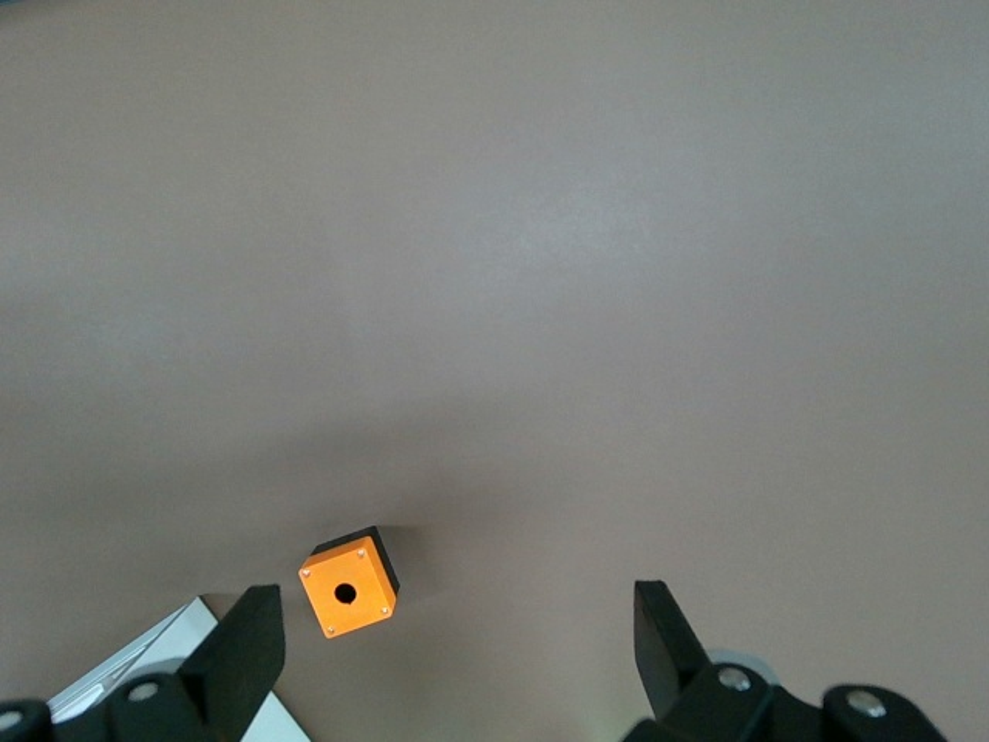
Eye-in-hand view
what is distance of the orange box to the camera
a: 50.3 inches
b: 23.4 inches
b: 23.4 inches

Tell me how wide the orange box is.
a: 2.1 inches
b: 5.5 inches
c: 8.9 inches
d: 3.4 inches
d: 3.4 inches

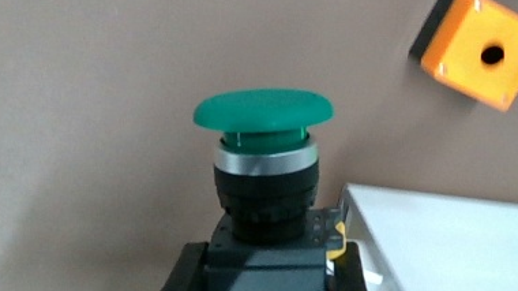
what is distance of the orange box to the camera
a: 5.9 inches
b: 28.3 inches
c: 10.0 inches
d: 16.8 inches
d: 16.8 inches

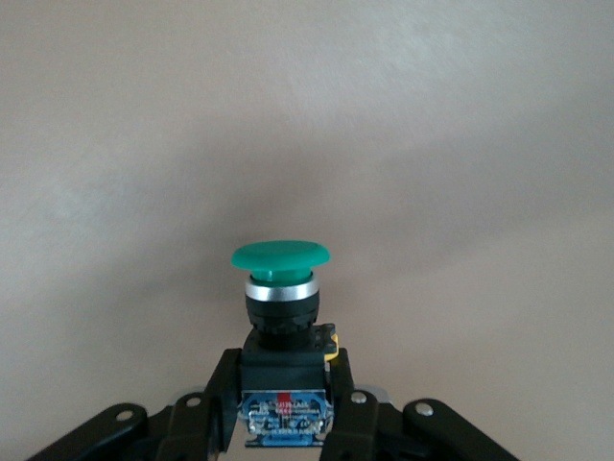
what is distance of the green cap to the camera
a: 5.4 inches
b: 8.5 inches
c: 3.5 inches
a: 5.4 inches

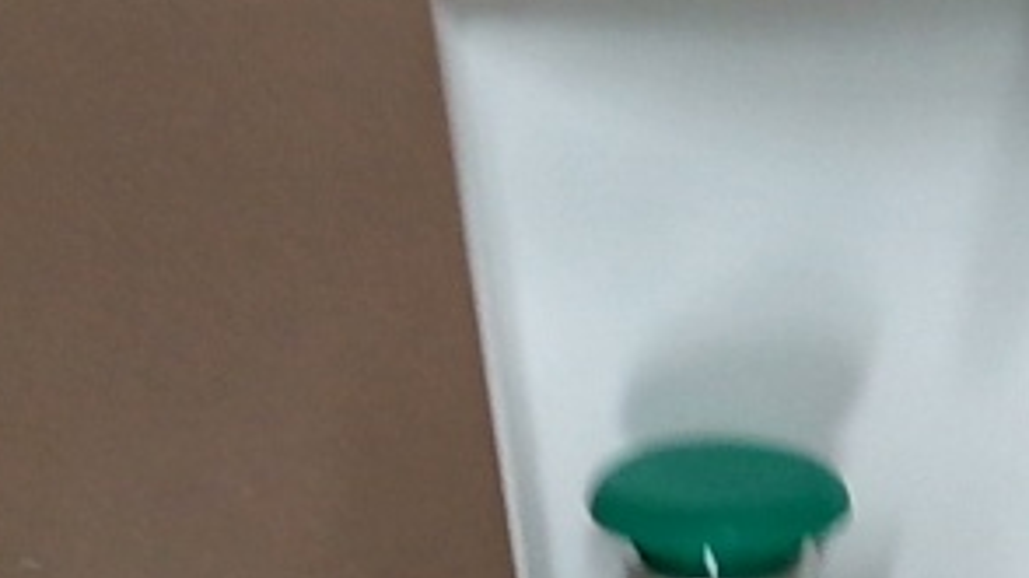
what is distance of the green cap to the camera
a: 6.6 inches
b: 9.8 inches
c: 4.5 inches
d: 3.0 inches
b: 9.8 inches

